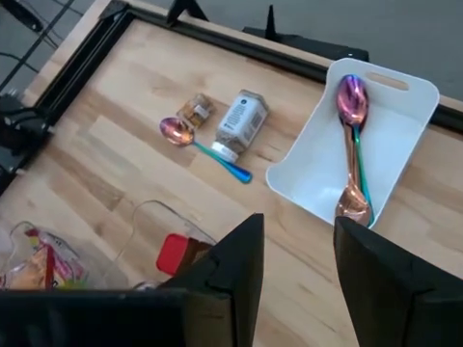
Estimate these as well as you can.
Prompt: Still short of the spice jar after the jaws advance 7 inches straight ahead?
Response: yes

Prompt: Is the spoon to your left, gripper-wise?
Response: yes

Prompt: Advance the TCP 9 inches along its approach direction: would it remain short of the spoon?
Response: yes

Prompt: What's the lateral misalignment of the spice jar relative to the jaws? Measure in inches.
Response: left by 2.4 inches

